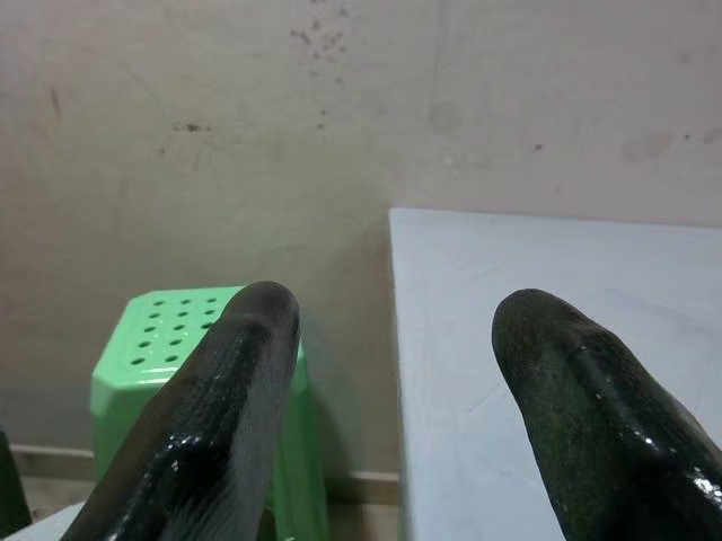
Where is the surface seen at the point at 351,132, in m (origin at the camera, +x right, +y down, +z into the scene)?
(-0.023, -0.234, 0.769)

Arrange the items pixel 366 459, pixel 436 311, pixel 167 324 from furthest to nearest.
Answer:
pixel 366 459
pixel 167 324
pixel 436 311

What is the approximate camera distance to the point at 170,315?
2.240ft

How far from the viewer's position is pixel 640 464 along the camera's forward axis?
0.057 meters

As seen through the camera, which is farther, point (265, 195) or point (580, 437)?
point (265, 195)

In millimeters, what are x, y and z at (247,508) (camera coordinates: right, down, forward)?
(-17, 34, 66)

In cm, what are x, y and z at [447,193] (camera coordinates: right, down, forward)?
(14.7, -13.9, 81.7)

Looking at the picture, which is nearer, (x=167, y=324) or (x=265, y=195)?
(x=167, y=324)

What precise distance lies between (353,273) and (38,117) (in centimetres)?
61.9

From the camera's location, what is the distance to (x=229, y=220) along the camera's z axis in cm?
83.7

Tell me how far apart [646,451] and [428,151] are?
0.765m

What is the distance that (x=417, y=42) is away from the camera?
711mm

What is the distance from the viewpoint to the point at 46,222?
2.769 ft

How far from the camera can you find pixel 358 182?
2.647ft

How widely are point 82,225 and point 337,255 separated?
18.80 inches

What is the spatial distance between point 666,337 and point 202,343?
43.1 cm

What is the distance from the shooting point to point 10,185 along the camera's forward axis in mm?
826

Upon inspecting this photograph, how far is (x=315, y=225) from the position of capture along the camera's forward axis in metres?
0.840

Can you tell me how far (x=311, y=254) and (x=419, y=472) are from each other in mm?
651

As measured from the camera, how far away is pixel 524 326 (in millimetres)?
90

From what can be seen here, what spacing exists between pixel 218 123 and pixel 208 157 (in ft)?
0.204

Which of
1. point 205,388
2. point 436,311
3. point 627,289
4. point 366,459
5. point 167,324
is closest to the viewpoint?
point 205,388

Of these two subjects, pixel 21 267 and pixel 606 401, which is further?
pixel 21 267
